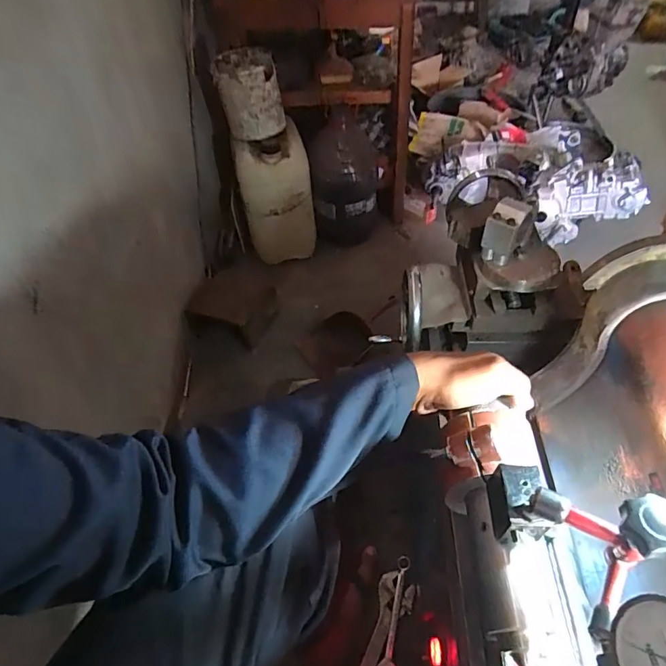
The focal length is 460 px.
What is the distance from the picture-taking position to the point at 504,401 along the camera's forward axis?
38.1 cm

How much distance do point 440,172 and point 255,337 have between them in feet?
3.369

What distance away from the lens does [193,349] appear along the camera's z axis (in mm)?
1542

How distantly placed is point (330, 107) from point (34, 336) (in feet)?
4.491

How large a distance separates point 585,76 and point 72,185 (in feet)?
6.649

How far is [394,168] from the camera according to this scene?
82.66 inches

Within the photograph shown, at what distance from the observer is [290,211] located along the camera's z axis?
1707mm

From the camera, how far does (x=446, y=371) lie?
37.6 centimetres

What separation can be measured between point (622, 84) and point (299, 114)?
139.3 cm

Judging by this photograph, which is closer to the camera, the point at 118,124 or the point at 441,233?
the point at 118,124

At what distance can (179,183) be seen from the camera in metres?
1.711

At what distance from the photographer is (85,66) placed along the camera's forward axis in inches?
48.94

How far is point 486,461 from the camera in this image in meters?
0.338

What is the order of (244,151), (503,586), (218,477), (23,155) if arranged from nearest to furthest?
(503,586) < (218,477) < (23,155) < (244,151)

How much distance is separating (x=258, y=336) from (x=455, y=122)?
128.6 centimetres

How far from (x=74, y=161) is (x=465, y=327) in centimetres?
115.3

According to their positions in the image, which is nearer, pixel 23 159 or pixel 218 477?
pixel 218 477

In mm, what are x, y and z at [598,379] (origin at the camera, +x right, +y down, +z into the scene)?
(299, 54, 499)

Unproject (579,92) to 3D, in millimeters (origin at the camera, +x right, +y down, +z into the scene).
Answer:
(1072, -1022, 2085)

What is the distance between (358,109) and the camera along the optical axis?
1827 millimetres

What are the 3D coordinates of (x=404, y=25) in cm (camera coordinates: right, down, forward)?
(21.7, -88.8, 147.5)

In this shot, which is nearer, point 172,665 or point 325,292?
point 172,665

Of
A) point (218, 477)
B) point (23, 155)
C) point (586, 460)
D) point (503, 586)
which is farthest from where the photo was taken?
point (23, 155)
